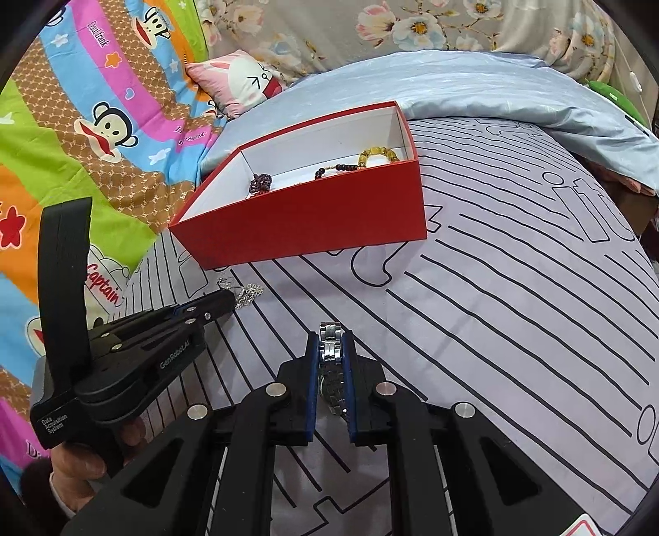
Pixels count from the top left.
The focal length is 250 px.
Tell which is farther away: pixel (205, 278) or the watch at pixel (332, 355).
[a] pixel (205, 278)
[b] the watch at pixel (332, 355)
a
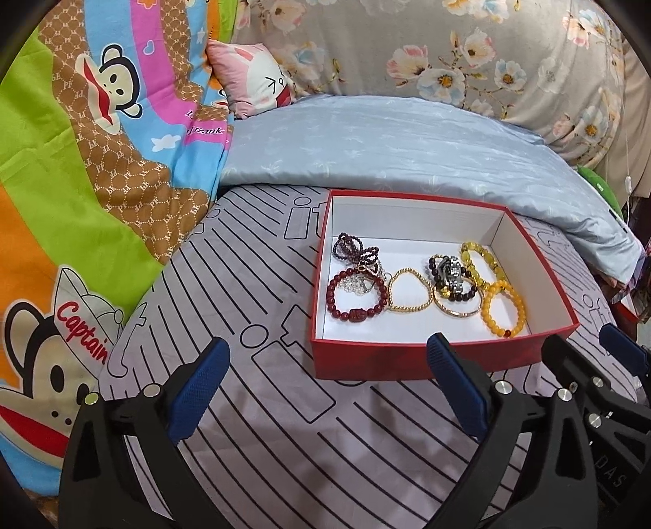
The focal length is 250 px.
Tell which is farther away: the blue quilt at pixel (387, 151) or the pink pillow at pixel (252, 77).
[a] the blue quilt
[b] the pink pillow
b
